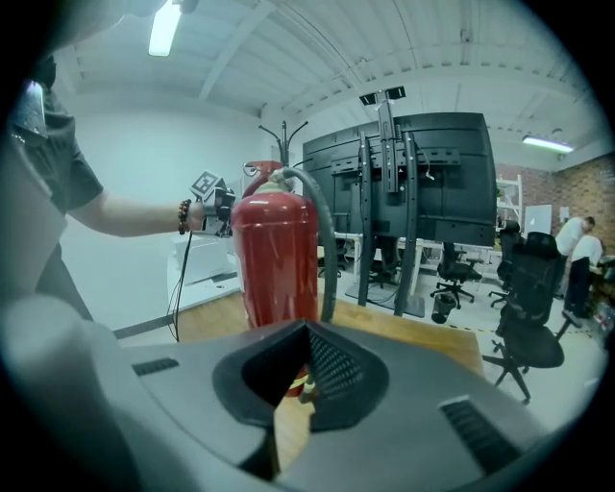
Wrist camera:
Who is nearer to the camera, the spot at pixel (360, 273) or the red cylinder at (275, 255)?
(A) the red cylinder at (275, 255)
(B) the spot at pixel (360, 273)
A

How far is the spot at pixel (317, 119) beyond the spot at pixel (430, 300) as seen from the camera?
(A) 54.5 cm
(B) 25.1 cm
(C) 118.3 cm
A

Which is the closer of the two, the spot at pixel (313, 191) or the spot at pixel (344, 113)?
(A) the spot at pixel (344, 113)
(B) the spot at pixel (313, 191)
B

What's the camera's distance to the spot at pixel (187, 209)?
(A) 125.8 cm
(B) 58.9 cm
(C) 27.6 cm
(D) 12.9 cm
C

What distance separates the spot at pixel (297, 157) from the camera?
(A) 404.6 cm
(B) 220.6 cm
B

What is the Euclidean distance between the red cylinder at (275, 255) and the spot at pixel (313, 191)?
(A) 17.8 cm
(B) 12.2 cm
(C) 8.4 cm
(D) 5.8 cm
C

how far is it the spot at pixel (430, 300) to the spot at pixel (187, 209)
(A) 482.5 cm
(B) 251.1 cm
B

